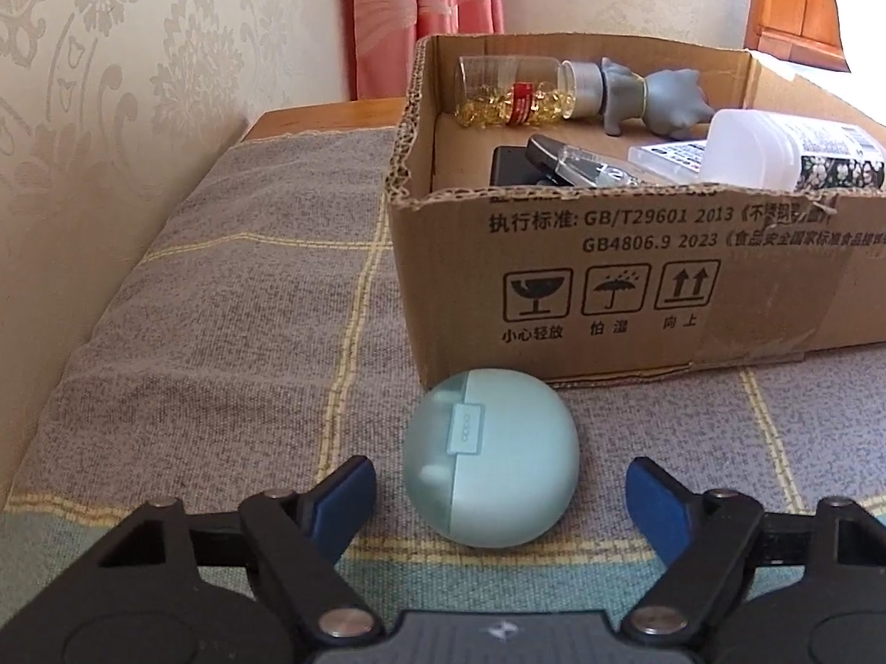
1. Tell me whether the cardboard box at pixel [687, 290] is left or right of the mint-green round earbud case at pixel [491, 457] in the image.
Right
2. The cardboard box at pixel [687, 290]: which way does the capsule bottle at pixel [516, 90] have to move to get there, right or left?
Right
3. hey, quick one: if someone slid the grey figurine over to the white bottle at pixel [794, 147], would it be getting closer to the camera or farther from it?
Closer
4. If the cardboard box at pixel [687, 290] were slid to the mint-green round earbud case at pixel [491, 457], which way would it move in the image, down or up?
Down
5. Does the white bottle at pixel [794, 147] need to move down or up in the image so that it reaches the mint-green round earbud case at pixel [491, 457]?
Down
